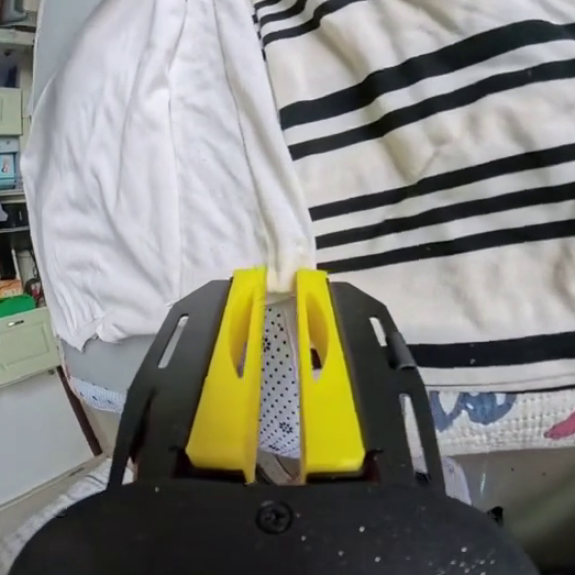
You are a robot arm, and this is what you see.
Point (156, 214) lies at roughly 0.23 m from the camera.
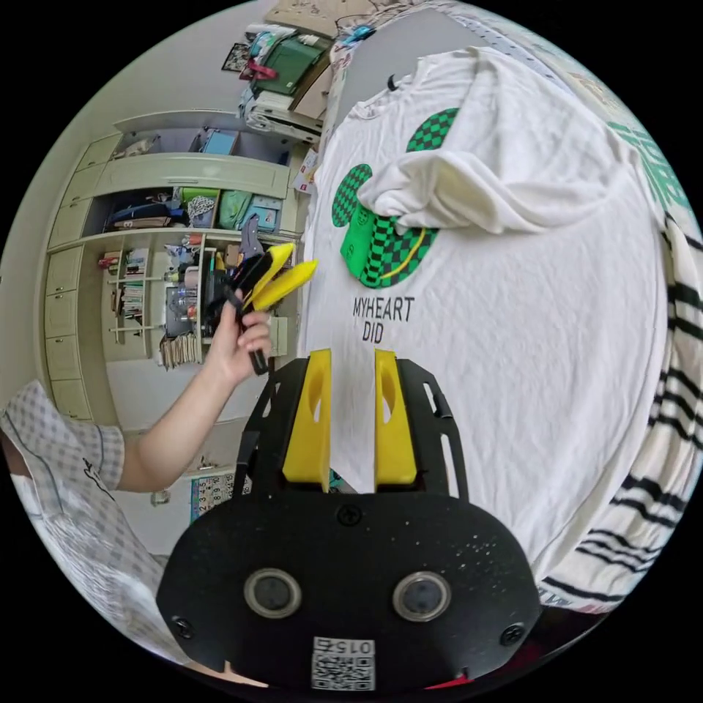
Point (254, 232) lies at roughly 1.24 m from the camera.
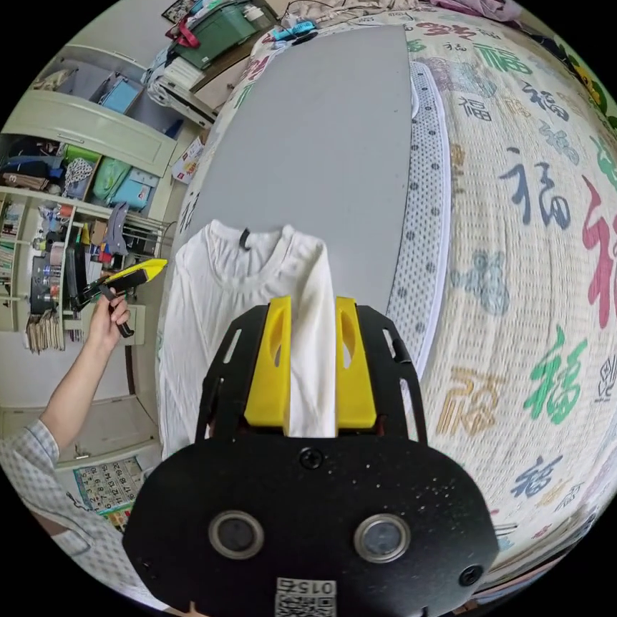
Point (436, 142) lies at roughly 0.17 m from the camera.
